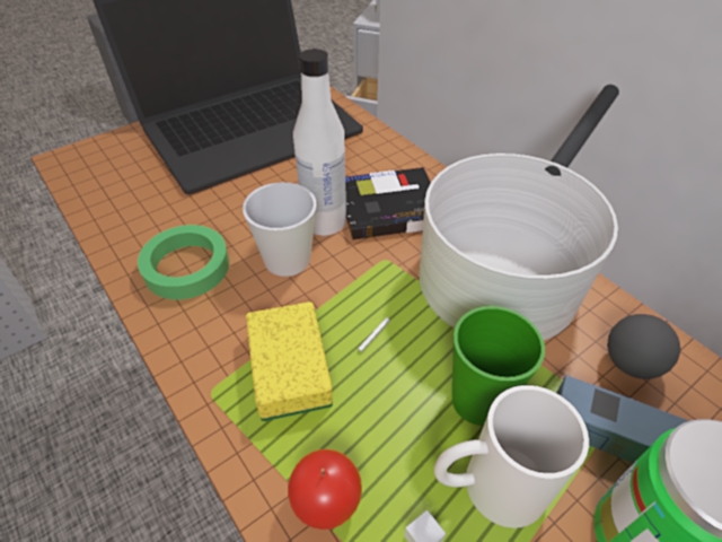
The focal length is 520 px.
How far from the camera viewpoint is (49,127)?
221.4 cm

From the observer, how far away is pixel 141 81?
82.7 centimetres

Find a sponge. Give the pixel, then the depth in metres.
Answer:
(288, 361), 0.519 metres

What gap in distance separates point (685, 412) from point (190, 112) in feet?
2.686

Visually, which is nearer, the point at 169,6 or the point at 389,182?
the point at 389,182

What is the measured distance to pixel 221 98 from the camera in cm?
90.4

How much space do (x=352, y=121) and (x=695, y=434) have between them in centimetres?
66.6

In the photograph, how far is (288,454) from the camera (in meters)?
0.492

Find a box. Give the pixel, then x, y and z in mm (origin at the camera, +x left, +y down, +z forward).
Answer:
(386, 202), at (-35, -93, 711)

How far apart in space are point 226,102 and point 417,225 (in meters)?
0.438

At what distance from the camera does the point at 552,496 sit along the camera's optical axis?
0.403 metres

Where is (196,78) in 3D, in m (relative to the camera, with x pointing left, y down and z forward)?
(0.273, -0.320, 0.868)

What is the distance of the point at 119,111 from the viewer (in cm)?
230.1

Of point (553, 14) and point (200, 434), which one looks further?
point (553, 14)

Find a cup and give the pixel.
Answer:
(281, 212)

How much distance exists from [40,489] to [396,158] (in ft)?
3.639

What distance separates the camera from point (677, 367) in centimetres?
56.0

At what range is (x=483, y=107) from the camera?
95.8 centimetres

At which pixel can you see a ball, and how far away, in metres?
(643,346), 0.508 metres

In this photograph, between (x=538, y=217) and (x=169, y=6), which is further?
(x=169, y=6)

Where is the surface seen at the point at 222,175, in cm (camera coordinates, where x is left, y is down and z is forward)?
(20.2, -14.0, 76.4)
